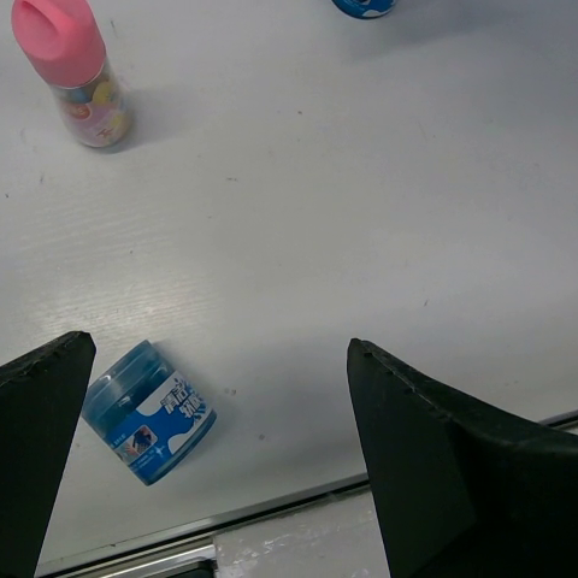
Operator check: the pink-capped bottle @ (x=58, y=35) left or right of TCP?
left
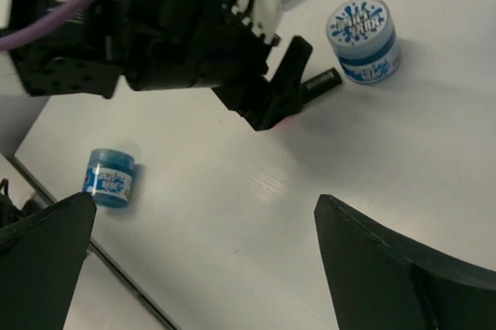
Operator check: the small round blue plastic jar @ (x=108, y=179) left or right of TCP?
left
